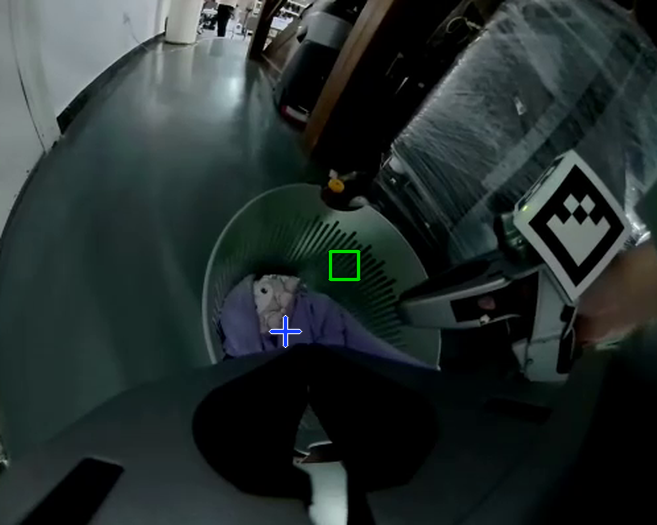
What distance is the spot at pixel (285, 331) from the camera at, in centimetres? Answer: 31.2 centimeters
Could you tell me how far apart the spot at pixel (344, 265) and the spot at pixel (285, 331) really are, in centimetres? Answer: 20.7 centimeters
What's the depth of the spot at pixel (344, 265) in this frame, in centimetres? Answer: 45.5 centimeters
